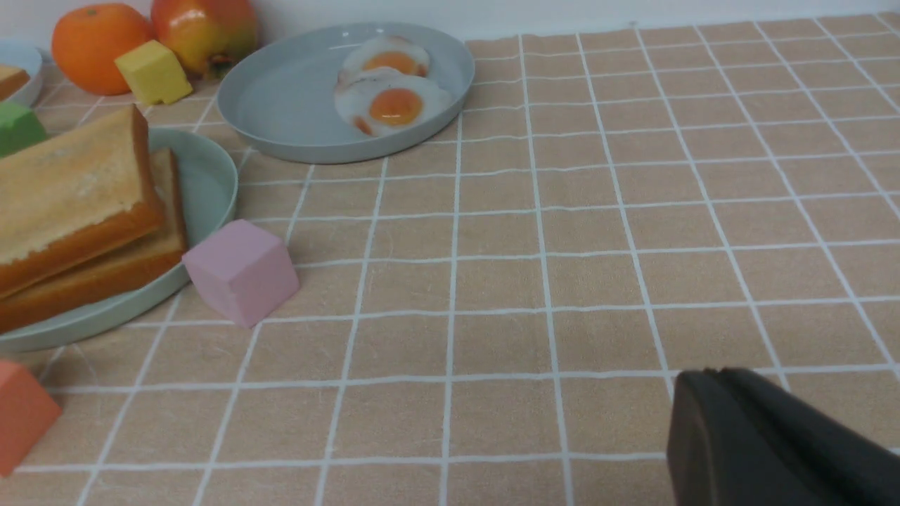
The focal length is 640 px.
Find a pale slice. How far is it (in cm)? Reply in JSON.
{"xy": [120, 271], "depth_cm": 32.8}
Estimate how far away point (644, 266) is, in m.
0.33
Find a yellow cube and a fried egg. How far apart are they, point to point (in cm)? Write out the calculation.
Yellow cube: pixel (148, 65), depth ~ 47.4 cm
Fried egg: pixel (385, 100), depth ~ 45.3 cm
Offset across the image ~ 18.0 cm
Depth offset = 47.4 - 45.3 = 2.1 cm
Distance = sqrt(offset across the image**2 + depth offset**2) = sqrt(18.0**2 + 2.1**2) = 18.1 cm
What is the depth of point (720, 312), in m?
0.31
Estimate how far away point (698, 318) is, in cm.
30.4
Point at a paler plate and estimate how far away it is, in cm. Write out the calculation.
Pixel: (273, 99)
Edge pixels: (219, 109), (473, 77)
Size in the image = sqrt((473 - 219)**2 + (109 - 77)**2) = 256 px
Physical size ~ 18.3 cm
Depth = focal length * physical size / size in the image = 640 * 18.3 / 256 = 45.8 cm
